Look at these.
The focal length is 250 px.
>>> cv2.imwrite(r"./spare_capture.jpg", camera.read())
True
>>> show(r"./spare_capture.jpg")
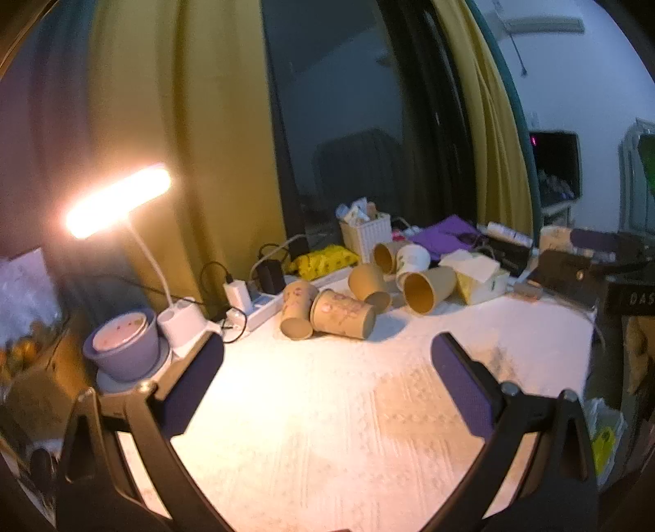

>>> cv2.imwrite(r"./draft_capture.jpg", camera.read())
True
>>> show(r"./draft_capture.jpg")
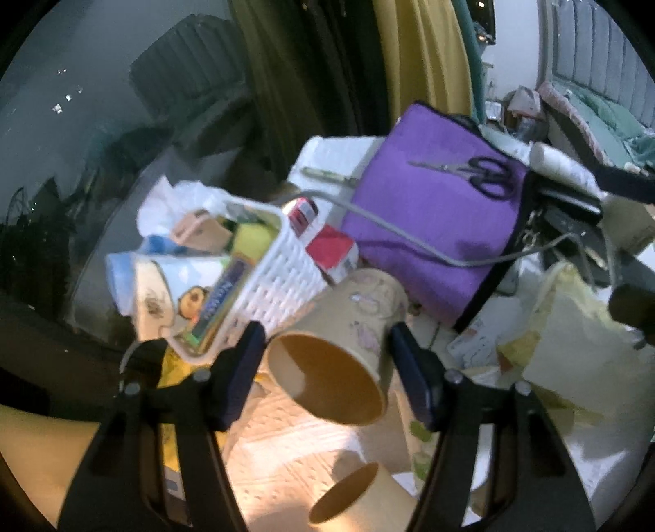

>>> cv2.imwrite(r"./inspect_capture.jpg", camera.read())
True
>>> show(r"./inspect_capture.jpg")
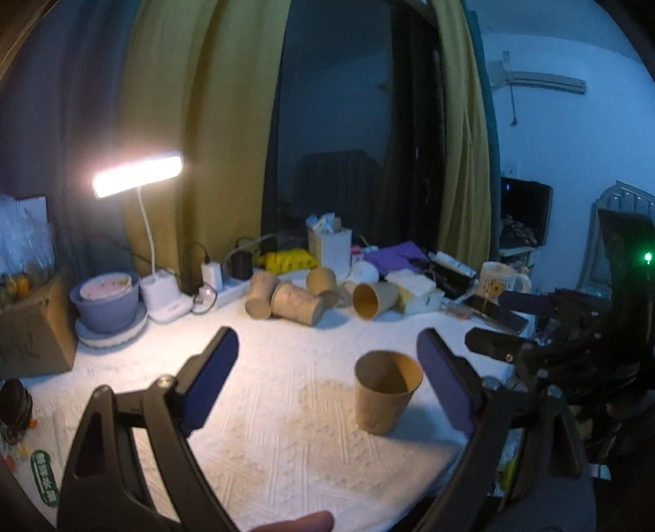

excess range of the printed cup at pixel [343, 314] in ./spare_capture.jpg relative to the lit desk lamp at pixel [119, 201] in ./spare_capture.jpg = 13.3 cm
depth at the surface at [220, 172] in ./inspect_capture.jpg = 49.7 cm
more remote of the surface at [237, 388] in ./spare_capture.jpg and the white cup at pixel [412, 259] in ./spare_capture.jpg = The white cup at pixel [412, 259] in ./spare_capture.jpg
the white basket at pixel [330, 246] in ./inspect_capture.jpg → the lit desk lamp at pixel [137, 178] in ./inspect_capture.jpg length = 49.1 cm
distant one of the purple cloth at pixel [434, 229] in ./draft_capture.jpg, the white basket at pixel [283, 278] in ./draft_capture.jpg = The purple cloth
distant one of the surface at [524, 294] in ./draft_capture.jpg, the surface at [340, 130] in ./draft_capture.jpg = The surface at [340, 130] in ./draft_capture.jpg
